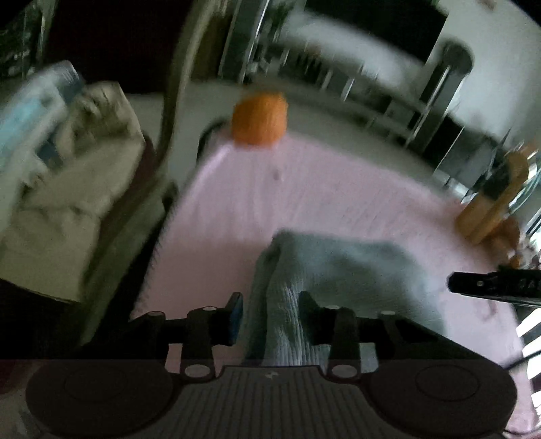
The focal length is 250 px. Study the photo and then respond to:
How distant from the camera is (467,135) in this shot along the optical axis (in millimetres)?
1614

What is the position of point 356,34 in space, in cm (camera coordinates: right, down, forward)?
(70.4, -174.5, 153.9)

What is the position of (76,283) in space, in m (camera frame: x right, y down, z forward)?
(-0.154, 0.035, 0.151)

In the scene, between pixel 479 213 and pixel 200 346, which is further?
pixel 479 213

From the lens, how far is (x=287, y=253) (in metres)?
0.194

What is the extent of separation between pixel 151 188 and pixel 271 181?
0.170 meters

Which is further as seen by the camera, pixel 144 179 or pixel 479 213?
pixel 479 213

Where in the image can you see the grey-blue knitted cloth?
(338, 270)

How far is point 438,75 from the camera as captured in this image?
155.1cm

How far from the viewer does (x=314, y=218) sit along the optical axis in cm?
33.8

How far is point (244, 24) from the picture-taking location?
146.7 centimetres

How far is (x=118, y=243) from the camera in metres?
0.206

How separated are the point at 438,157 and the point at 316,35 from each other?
154.4cm

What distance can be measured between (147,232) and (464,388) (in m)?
0.285

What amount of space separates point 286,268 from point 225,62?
221.7 centimetres

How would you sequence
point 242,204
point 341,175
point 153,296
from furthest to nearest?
point 341,175, point 242,204, point 153,296

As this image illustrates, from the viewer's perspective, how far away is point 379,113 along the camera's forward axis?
191.8 centimetres

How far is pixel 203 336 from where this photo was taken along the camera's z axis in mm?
78
